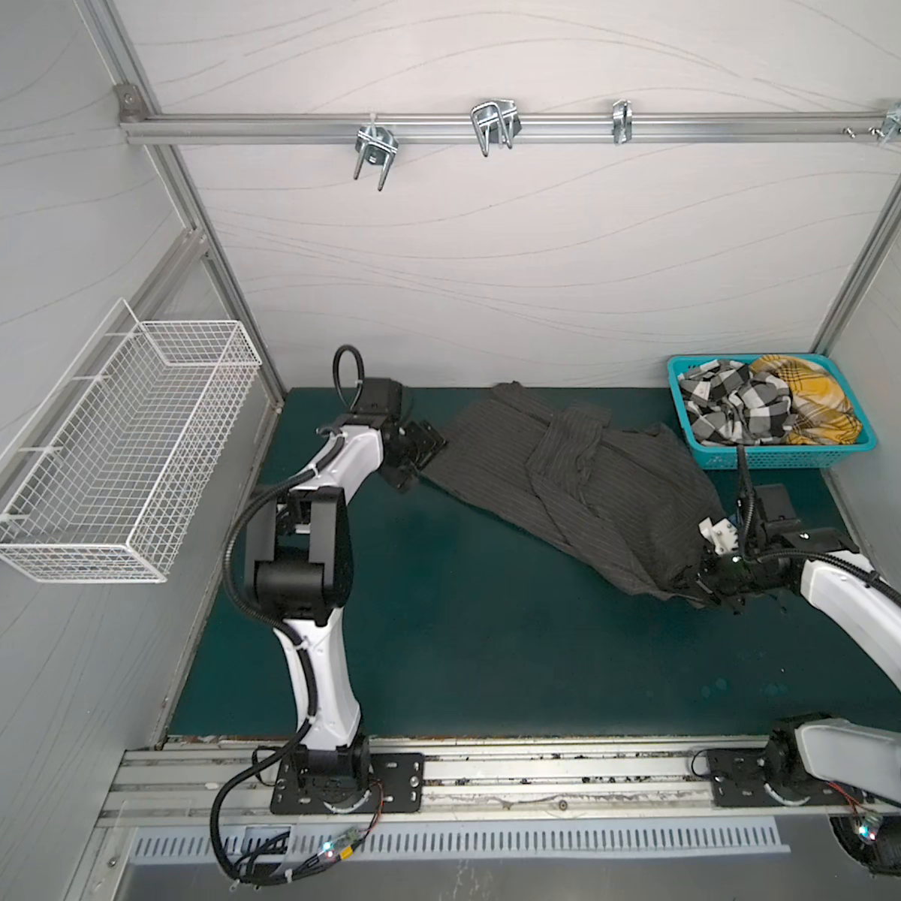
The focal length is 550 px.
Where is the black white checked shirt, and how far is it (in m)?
(728, 402), 1.119 m
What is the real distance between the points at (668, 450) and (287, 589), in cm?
77.3
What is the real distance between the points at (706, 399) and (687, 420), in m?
0.110
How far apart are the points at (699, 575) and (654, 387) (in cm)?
59.0
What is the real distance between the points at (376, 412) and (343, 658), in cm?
34.8
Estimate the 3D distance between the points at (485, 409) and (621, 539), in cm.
42.2
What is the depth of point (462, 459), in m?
1.114
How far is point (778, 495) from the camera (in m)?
0.704
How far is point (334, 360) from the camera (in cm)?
91.5
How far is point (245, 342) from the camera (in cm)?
79.5
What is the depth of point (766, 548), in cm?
64.6
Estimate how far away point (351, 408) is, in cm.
83.7
